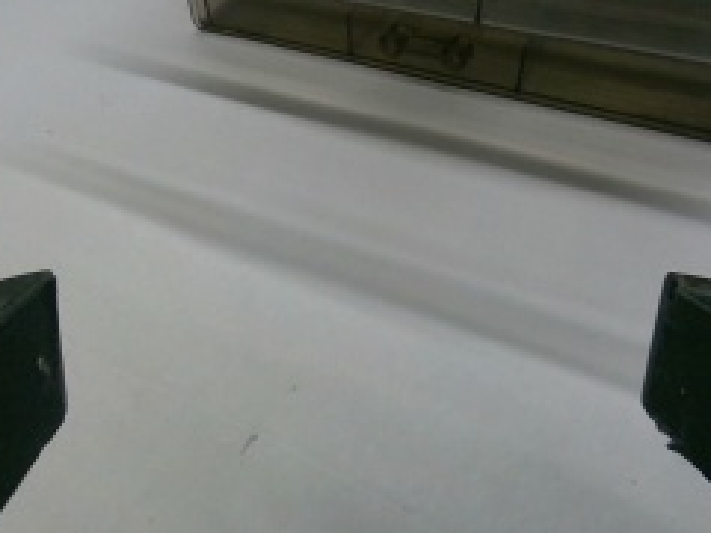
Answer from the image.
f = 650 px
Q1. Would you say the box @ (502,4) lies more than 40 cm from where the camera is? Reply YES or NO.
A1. NO

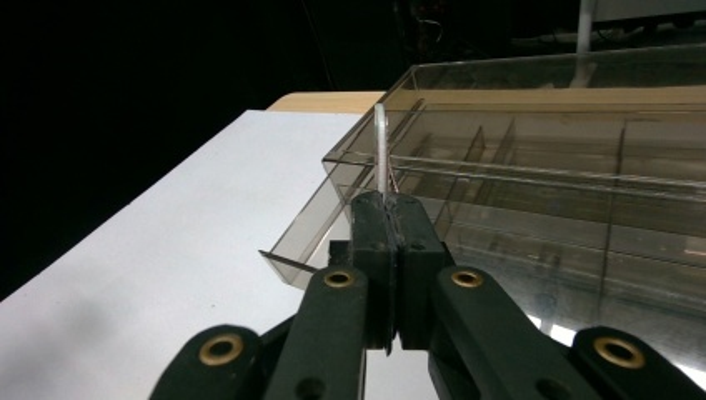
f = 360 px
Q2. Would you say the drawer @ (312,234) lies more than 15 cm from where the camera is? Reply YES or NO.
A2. YES

